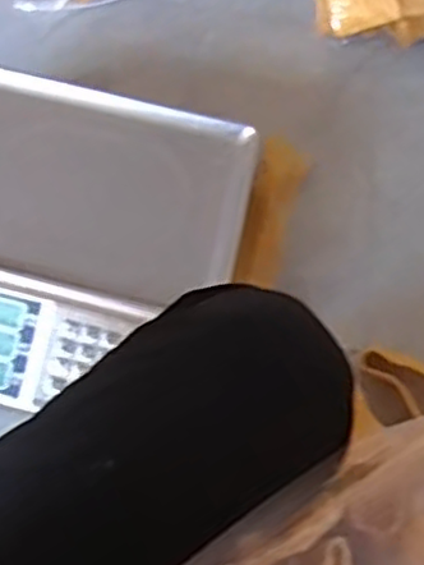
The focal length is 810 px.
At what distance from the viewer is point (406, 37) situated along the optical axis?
1.05 m

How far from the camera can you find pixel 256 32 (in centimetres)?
107.5

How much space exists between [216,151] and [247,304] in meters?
0.44

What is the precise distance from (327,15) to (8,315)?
0.58 meters

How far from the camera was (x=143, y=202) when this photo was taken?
82.9 centimetres

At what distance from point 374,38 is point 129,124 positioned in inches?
15.50

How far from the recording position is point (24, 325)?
808 millimetres

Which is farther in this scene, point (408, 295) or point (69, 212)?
point (408, 295)

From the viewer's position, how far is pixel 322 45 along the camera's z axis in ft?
3.47

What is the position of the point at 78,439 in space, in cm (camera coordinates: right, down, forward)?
(-6.8, 7.8, 41.8)

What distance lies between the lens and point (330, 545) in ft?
1.29

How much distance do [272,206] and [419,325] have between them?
0.21 metres

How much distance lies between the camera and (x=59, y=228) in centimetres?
81.1

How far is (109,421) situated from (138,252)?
41.2 cm

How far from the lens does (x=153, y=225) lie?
822 mm

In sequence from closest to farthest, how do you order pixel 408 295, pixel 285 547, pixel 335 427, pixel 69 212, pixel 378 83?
pixel 285 547 < pixel 335 427 < pixel 69 212 < pixel 408 295 < pixel 378 83

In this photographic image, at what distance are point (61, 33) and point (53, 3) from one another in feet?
0.14

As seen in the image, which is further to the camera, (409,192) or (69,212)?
(409,192)

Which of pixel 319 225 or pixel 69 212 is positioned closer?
pixel 69 212

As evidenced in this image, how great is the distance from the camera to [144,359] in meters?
0.43

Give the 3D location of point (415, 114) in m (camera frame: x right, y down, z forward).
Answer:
(0.263, -0.217, 1.040)

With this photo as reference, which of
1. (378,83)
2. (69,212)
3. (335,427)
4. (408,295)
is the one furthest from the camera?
(378,83)

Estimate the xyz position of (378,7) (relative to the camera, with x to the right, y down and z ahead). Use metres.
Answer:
(0.215, -0.352, 1.013)
